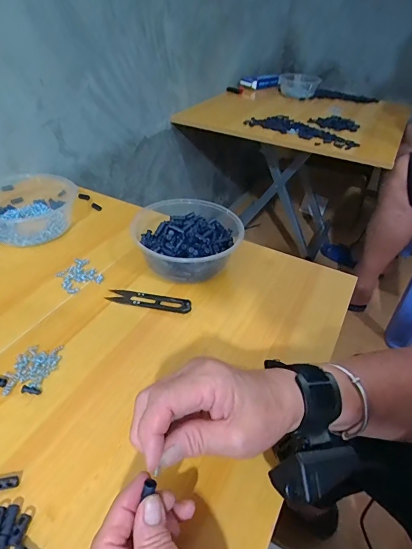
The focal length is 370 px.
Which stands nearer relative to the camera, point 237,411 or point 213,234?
point 237,411

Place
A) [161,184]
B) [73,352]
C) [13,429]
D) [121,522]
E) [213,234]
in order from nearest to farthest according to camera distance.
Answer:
[121,522]
[13,429]
[73,352]
[213,234]
[161,184]

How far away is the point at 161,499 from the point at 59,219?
417mm

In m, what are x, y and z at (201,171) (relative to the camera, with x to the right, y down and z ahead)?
(-0.014, -0.313, 1.114)

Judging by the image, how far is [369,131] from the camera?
0.766 meters

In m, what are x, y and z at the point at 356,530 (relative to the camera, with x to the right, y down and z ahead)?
(0.270, 0.457, 0.653)

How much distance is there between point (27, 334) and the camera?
1.227ft

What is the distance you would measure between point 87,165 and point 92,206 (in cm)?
20.4

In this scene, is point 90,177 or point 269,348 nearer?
point 269,348

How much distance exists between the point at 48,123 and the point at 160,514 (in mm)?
624

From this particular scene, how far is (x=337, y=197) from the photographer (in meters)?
1.198

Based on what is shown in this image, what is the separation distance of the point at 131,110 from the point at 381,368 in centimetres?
71.1

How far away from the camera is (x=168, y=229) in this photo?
48.0cm

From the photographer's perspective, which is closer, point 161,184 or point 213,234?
point 213,234

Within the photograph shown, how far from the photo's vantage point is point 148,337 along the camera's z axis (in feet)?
1.262

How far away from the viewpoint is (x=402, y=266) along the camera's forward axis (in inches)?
46.71

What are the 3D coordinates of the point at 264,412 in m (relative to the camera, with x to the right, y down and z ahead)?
(0.037, 0.087, 0.230)

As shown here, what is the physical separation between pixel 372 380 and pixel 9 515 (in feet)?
0.932

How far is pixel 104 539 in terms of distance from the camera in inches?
7.85

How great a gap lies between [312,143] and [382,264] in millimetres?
367

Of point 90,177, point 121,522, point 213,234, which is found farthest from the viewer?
point 90,177

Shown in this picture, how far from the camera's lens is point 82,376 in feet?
1.129

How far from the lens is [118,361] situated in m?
0.361
